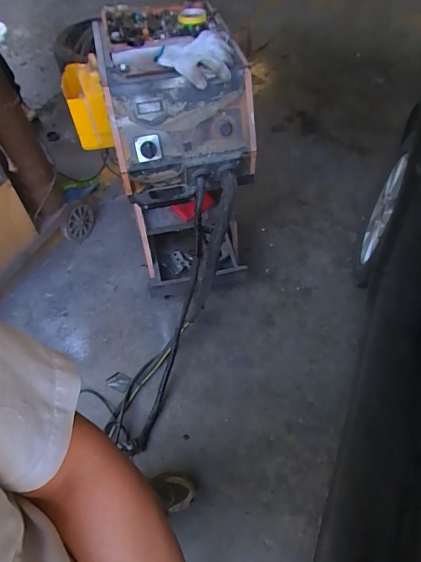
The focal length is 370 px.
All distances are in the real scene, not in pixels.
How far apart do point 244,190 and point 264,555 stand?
1.356m

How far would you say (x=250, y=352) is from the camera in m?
1.426

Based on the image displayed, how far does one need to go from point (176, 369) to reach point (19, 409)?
114.2 cm

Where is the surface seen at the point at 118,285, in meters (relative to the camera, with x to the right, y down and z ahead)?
(-0.391, 0.019, 1.585)

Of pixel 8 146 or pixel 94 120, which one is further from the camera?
pixel 8 146

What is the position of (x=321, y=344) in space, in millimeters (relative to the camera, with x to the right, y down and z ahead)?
(435, 251, 1468)

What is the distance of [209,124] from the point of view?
3.189 feet

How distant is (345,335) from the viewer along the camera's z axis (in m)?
1.499

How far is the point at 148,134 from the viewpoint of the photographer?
941 millimetres

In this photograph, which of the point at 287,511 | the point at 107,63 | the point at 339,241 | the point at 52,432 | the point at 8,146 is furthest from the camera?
the point at 339,241

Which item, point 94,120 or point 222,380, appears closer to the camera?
point 94,120

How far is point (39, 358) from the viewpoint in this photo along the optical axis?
303 mm

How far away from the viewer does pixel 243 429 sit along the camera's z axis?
4.247 ft

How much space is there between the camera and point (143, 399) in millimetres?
1327

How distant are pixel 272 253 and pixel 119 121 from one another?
0.932 m

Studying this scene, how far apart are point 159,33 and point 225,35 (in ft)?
0.559

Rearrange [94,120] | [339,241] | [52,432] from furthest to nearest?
[339,241]
[94,120]
[52,432]

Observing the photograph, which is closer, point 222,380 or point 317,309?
point 222,380

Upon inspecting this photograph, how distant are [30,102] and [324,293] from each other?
6.628 feet

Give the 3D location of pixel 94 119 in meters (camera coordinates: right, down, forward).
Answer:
(-0.325, -0.451, 1.046)

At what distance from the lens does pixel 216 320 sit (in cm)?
146.4

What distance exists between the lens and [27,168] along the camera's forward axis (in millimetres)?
1401

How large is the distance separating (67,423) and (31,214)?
4.695ft
